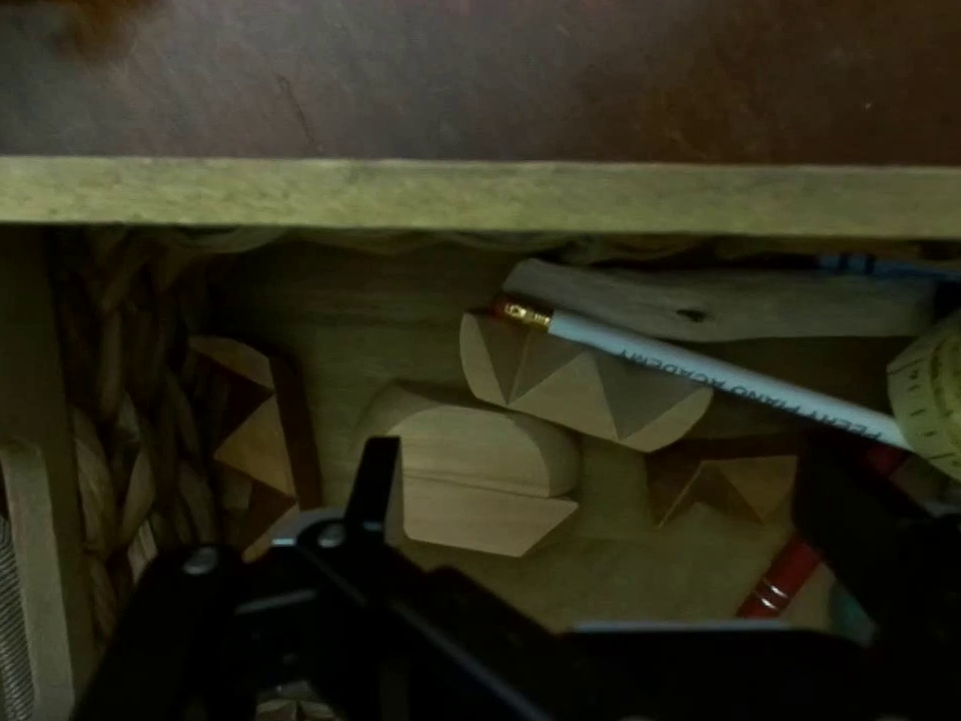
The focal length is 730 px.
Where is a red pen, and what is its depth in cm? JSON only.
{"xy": [786, 575], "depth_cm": 23.3}
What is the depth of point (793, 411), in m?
0.204
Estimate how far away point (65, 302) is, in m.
0.181
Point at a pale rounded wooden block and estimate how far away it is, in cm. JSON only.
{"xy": [481, 450], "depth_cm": 21.7}
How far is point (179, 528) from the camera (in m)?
0.220
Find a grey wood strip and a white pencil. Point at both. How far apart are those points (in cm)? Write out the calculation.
Grey wood strip: at (739, 300), depth ~ 20.5 cm
White pencil: at (720, 380), depth ~ 20.6 cm
Offset across the image ~ 2.3 cm
Depth offset = 20.6 - 20.5 = 0.1 cm
Straight-line distance = sqrt(offset across the image**2 + depth offset**2) = sqrt(2.3**2 + 0.1**2) = 2.3 cm
